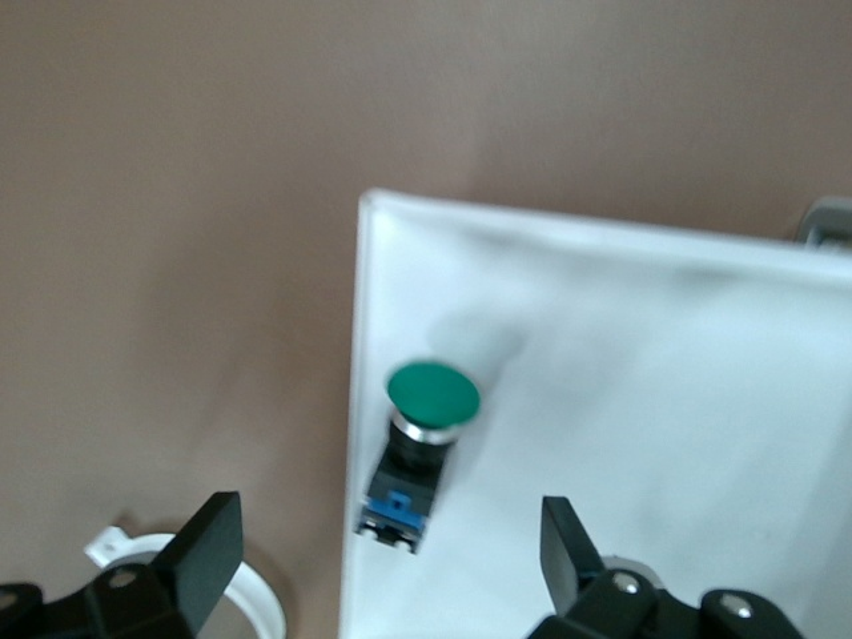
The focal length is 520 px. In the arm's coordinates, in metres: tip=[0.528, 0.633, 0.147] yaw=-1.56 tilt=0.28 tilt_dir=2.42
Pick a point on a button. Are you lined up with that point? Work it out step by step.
Button: pixel (422, 441)
Where the gripper would land: (421, 437)
Gap right in the picture ~ -0.001 m
Gap up in the picture ~ -0.004 m
Picture right, in the arm's axes = (cos(yaw), sin(yaw)) = (cos(-1.56), sin(-1.56)) = (0.011, -1.000)
Picture up, in the arm's axes = (-sin(yaw), cos(yaw)) = (1.000, 0.011)
Move = gap right * picture right + gap up * picture up = -0.001 * (0.011, -1.000) + (-0.004) * (1.000, 0.011) = (-0.004, 0.001) m
Target = tip + move = (0.528, 0.633) + (-0.004, 0.001) = (0.524, 0.634) m
Distance to move = sqrt((-0.004)**2 + 0.001**2) = 0.004 m
Lined up (within 0.02 m)? 0.004 < 0.02, so yes
